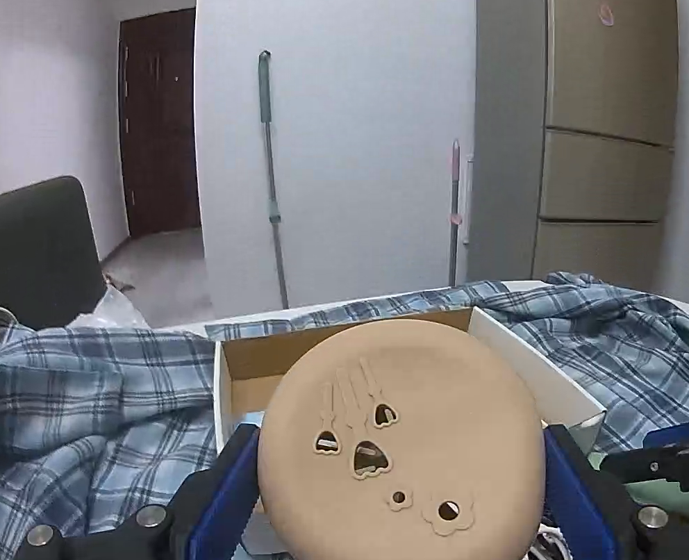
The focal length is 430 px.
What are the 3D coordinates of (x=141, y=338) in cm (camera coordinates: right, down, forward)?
(-17.5, 4.6, 33.3)

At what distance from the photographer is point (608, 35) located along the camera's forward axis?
0.857 meters

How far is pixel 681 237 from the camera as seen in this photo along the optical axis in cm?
123.2

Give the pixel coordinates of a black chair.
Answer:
[28, 250]

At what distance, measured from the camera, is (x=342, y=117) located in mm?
1338

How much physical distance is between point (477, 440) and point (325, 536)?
0.044m

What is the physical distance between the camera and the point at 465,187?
1.493 m

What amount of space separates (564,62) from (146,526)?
1.179m

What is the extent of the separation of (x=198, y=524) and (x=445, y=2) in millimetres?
1587

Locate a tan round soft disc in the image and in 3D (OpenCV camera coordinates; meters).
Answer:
[402,458], at (0.013, 0.043, 0.096)

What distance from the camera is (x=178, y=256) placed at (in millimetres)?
3340

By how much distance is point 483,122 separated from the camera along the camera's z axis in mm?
1332

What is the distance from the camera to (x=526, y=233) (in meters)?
1.129

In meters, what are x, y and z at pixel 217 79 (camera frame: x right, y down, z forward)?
(-0.424, -0.647, 1.233)

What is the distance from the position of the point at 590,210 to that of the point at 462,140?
1.806 ft

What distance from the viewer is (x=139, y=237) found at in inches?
152.27

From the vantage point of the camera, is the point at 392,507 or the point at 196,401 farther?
the point at 196,401

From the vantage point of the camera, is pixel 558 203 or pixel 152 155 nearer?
pixel 558 203

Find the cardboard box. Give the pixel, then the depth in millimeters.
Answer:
(535,360), 310 millimeters

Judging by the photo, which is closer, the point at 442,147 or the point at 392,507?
the point at 392,507
